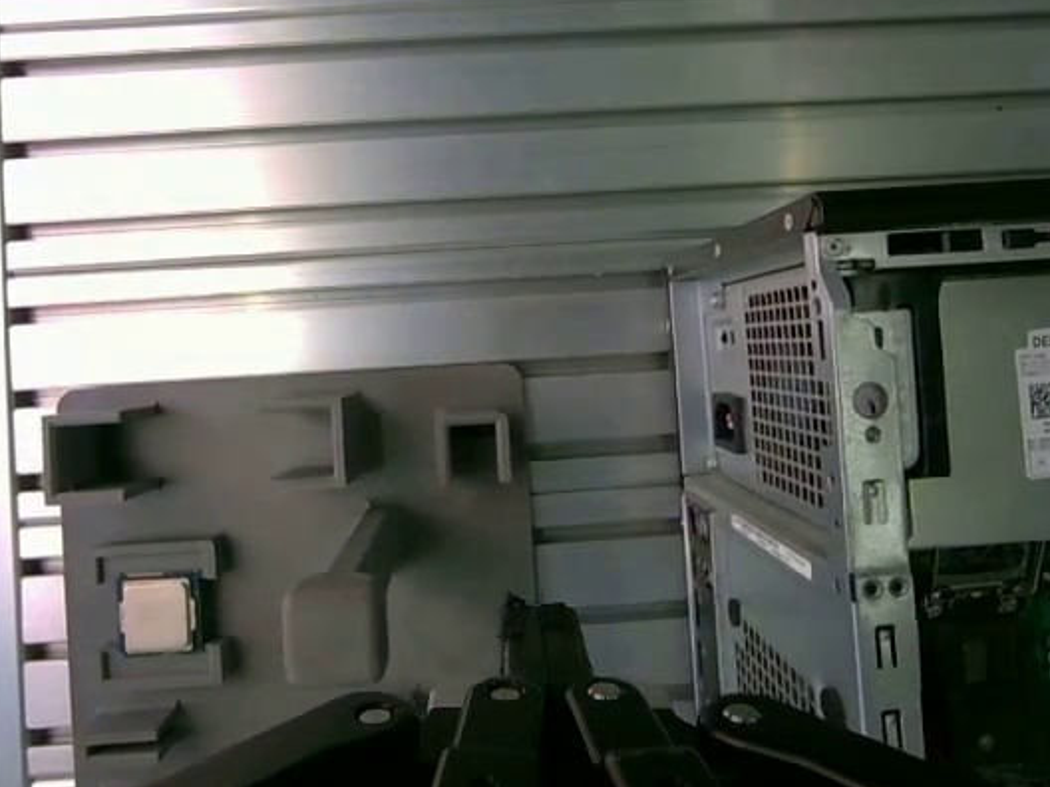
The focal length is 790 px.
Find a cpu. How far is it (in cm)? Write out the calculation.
Position in the image: (162, 615)
Edge pixels: (120, 616), (197, 616)
Span in pixels = 197 - 120 = 77 px
Real span ≈ 3.5 cm
Distance from the camera = focal length × real span / span in pixels = 790 × 3.5 / 77 = 35.9 cm
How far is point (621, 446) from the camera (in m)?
0.381
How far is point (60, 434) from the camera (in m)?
0.334
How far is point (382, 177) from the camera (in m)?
0.380
